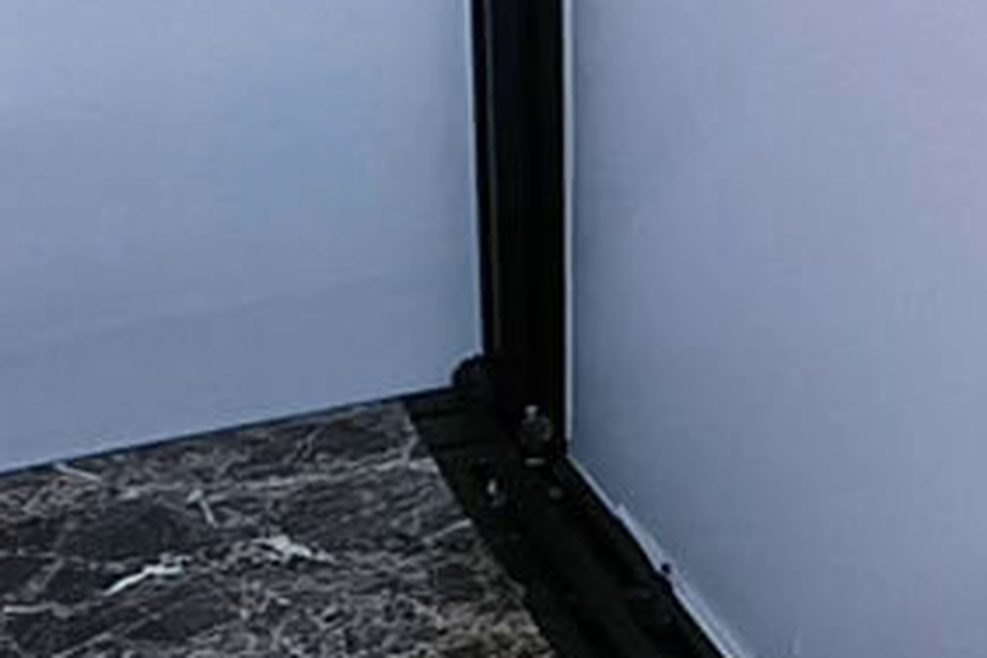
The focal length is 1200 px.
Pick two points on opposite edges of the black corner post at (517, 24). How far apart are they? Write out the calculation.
Real size: about 3.5 cm
Endpoints: (474, 25), (562, 23)
Apparent size = sqrt((562 - 474)^2 + (25 - 23)^2) = 88 px
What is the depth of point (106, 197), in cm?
45.0
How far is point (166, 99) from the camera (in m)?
0.442
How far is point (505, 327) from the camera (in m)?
0.521
